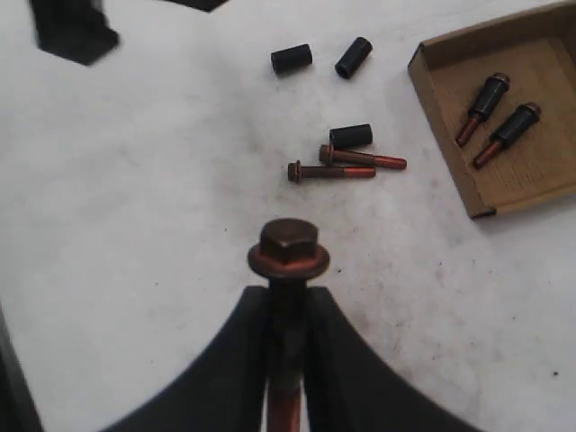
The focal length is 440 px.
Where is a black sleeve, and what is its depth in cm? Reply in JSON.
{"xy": [351, 136], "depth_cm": 36.7}
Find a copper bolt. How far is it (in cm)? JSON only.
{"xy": [288, 253], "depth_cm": 9.9}
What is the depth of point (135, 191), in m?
0.370
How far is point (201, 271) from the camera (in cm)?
35.7
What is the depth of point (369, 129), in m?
0.368
